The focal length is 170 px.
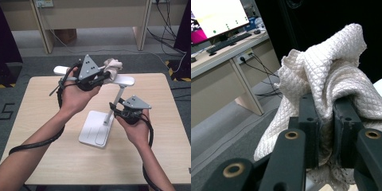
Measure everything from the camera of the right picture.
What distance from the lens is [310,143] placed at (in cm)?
7.8

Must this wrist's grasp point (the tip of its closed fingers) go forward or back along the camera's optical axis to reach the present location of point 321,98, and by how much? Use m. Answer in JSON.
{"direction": "back", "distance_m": 0.019}

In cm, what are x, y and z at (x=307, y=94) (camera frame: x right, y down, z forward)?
(1.4, -0.1, 11.2)

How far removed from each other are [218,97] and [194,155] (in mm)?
647

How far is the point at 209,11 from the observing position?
1.69 m

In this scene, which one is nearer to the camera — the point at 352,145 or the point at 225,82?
the point at 352,145

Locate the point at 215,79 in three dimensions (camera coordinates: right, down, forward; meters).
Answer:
(-0.578, -0.135, 1.515)

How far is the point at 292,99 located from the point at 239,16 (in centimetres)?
194.2

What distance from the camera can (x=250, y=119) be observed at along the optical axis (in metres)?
1.93

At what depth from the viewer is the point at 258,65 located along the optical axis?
67.97 inches

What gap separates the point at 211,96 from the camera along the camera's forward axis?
5.013 ft

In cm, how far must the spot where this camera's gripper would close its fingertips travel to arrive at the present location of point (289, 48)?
145.1

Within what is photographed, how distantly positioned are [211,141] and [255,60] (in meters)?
0.94

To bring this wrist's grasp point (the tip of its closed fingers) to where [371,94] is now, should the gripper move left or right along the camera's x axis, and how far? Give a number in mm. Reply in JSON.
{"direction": "right", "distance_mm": 23}

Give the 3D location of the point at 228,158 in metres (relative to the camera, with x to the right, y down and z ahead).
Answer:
(-0.496, 0.539, 1.553)

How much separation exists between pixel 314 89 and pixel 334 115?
0.02 meters

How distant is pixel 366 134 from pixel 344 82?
0.125 ft

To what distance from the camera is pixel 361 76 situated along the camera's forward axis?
0.333 feet

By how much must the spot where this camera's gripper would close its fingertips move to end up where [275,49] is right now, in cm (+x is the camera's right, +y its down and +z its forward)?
(-10.9, -39.4, 137.2)

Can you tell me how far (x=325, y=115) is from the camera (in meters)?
0.09

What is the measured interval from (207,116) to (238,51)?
615 mm

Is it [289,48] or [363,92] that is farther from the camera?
[289,48]

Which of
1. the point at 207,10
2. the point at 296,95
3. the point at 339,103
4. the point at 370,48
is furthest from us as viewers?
the point at 207,10

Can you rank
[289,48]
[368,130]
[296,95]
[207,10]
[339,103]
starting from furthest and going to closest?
1. [207,10]
2. [289,48]
3. [296,95]
4. [339,103]
5. [368,130]

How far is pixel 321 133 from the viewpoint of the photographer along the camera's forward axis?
8.9 cm

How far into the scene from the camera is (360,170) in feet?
0.23

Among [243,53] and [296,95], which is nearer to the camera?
[296,95]
